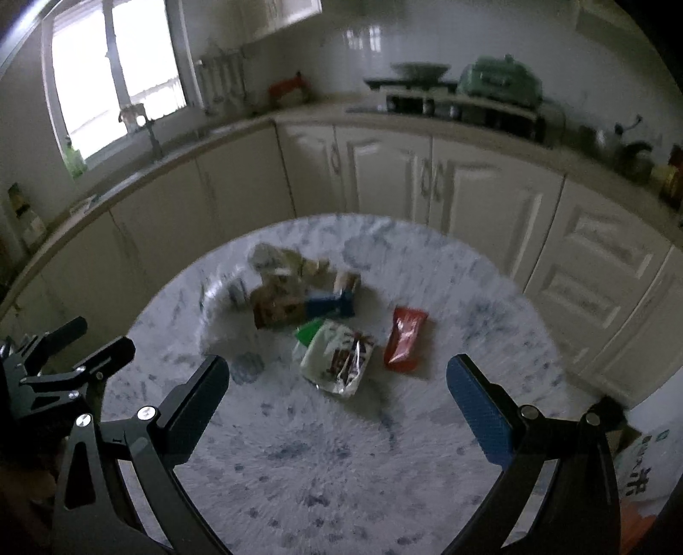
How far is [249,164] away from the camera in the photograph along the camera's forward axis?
44.43 inches

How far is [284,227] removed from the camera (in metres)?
0.443

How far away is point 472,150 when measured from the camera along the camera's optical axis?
23.63 inches

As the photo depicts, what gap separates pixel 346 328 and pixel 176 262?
3.647 feet

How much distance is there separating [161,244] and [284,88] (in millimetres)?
1291

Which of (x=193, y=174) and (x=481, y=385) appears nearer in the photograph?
(x=481, y=385)

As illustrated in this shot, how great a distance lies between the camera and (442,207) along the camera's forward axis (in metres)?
0.804

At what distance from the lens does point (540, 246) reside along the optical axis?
60.2 cm

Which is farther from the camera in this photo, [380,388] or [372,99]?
[372,99]

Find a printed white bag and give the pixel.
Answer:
(649, 465)

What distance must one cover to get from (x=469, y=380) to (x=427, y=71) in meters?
1.034

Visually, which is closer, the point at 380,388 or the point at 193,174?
the point at 380,388

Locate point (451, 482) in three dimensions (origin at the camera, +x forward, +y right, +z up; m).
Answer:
(0.149, 0.094, -0.162)

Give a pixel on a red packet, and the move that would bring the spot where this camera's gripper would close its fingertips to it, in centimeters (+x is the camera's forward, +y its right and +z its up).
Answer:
[404, 340], offset (12.0, 6.7, -2.3)

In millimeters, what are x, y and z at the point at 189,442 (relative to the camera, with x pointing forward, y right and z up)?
(68, -51, -57)

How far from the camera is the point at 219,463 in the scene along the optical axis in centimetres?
18.2

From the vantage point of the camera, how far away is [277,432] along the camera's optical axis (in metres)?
0.204

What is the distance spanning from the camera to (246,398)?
0.757ft

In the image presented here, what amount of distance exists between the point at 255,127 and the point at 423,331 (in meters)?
1.204
